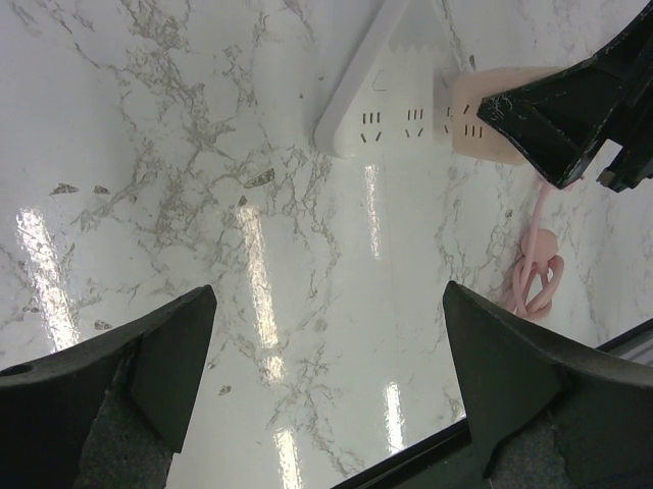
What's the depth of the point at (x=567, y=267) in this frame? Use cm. 50.7 cm
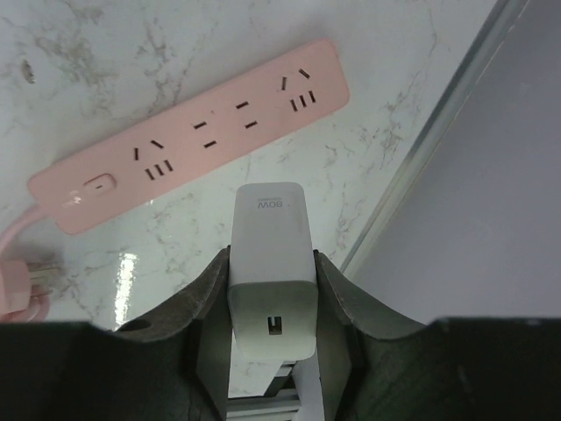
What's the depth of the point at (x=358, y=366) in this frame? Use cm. 6.3 cm
